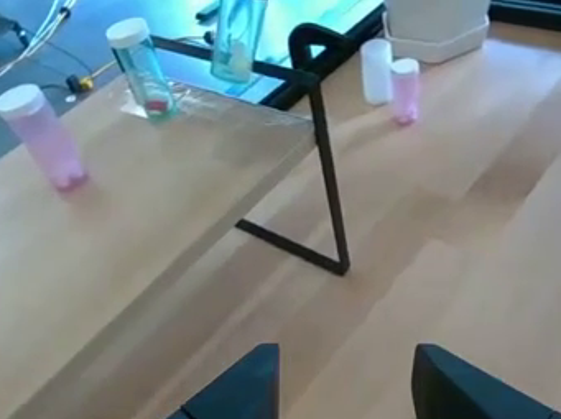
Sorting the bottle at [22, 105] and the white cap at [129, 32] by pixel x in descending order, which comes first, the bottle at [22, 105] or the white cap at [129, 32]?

the white cap

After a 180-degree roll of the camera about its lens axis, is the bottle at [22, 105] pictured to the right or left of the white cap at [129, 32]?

right

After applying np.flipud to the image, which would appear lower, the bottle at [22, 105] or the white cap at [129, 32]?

the white cap

